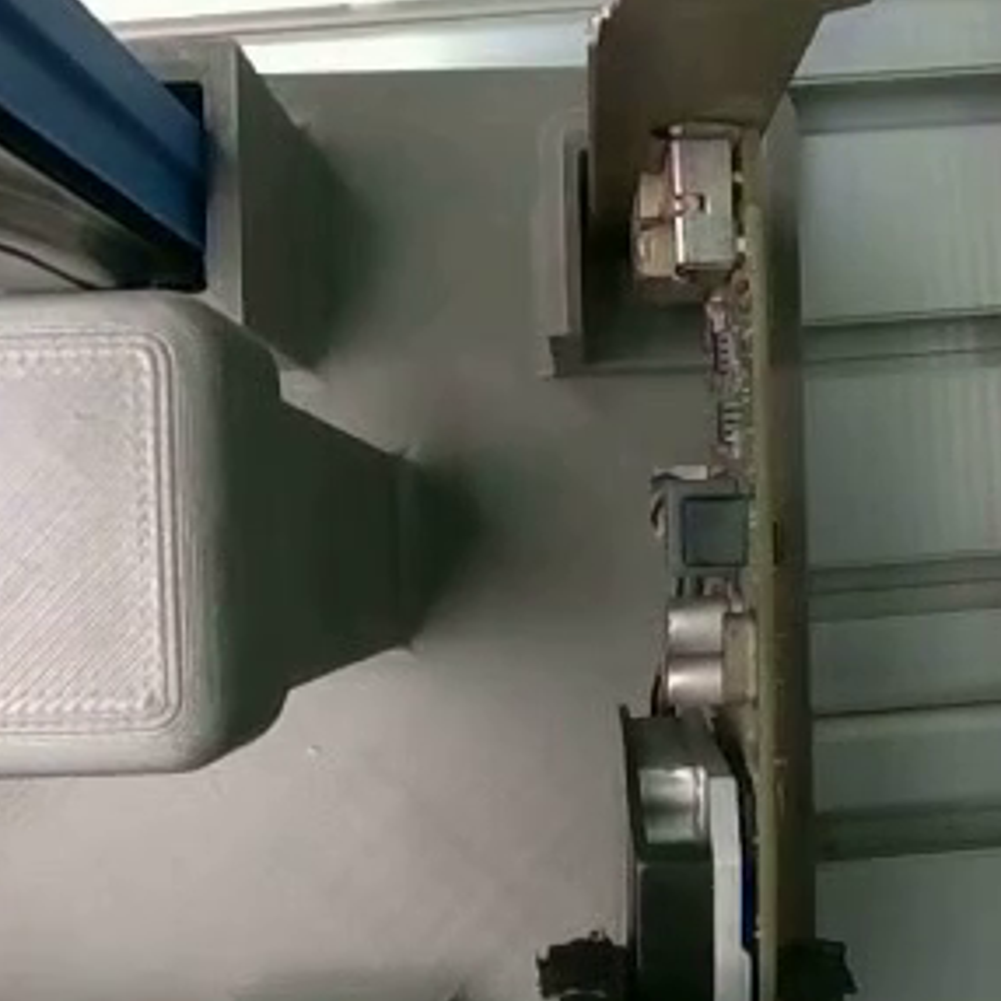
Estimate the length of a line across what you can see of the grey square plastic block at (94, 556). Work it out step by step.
Actual size ≈ 2.8 cm
Endpoints: (83, 294), (104, 776)
Size in pixels = sqrt((104 - 83)^2 + (776 - 294)^2) = 482 px
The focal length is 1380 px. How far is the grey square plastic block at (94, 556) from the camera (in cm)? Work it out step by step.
Distance from the camera = focal length * actual size / size in pixels = 1380 * 2.8 / 482 = 8.0 cm
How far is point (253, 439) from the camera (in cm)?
8.7
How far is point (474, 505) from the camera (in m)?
0.221
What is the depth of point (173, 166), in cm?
17.1
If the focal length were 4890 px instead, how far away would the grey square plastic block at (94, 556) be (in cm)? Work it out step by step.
Distance from the camera = focal length * actual size / size in pixels = 4890 * 2.8 / 482 = 28.4 cm
